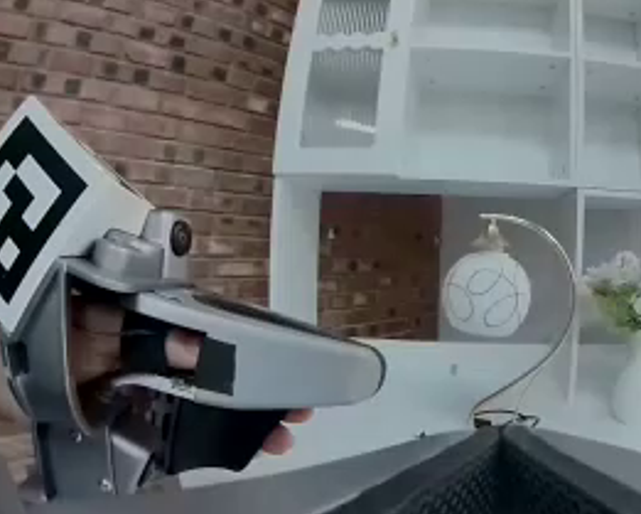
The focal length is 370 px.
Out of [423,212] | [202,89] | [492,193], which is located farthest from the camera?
[423,212]

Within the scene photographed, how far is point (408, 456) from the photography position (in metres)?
0.09

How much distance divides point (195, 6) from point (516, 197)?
3.540ft

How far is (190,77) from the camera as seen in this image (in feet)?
3.46

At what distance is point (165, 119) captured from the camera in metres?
1.04

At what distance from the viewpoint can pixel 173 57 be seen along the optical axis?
3.347 ft

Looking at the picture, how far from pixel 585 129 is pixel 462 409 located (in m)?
0.85

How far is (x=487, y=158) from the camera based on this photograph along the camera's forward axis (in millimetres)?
961

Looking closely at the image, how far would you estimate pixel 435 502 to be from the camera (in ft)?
0.25

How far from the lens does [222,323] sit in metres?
0.14

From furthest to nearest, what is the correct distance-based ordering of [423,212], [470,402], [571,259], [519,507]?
1. [423,212]
2. [470,402]
3. [571,259]
4. [519,507]

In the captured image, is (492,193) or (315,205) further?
(315,205)

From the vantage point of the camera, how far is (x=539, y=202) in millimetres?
925

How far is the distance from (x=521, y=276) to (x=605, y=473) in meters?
0.46

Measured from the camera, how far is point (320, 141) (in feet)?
2.97

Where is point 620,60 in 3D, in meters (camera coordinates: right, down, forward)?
(0.658, -0.490, 0.610)

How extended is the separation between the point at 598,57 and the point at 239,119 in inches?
39.43

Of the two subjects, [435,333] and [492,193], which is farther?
[435,333]

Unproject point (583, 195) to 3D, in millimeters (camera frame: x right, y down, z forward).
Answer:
(553, -138, 655)

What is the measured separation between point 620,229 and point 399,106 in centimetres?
71.9

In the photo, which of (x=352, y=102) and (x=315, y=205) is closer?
(x=352, y=102)

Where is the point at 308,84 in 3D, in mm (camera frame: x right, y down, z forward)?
(-51, -410, 898)
